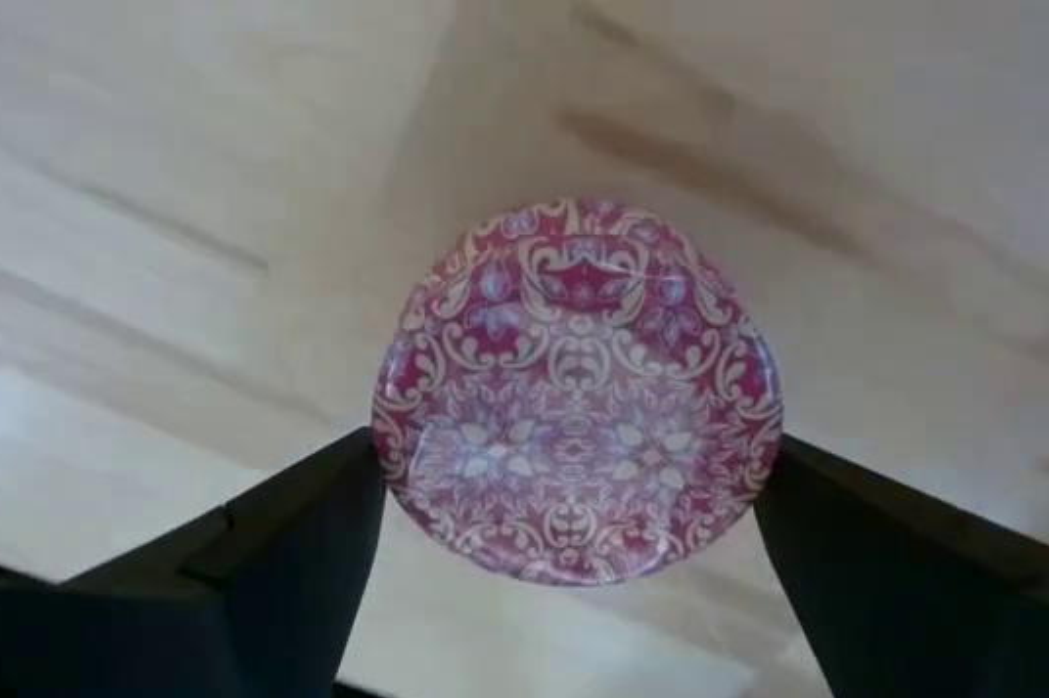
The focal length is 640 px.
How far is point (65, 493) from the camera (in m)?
0.156
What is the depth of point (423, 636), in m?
0.175
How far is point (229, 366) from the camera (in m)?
0.136
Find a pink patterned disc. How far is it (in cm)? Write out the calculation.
Location: (578, 411)
Edge pixels: (435, 264), (712, 541)
Size in the image = sqrt((712 - 435)**2 + (541 - 264)**2) = 392 px
True size ~ 5.7 cm
Distance from the camera = focal length * true size / size in the image = 640 * 5.7 / 392 = 9.3 cm
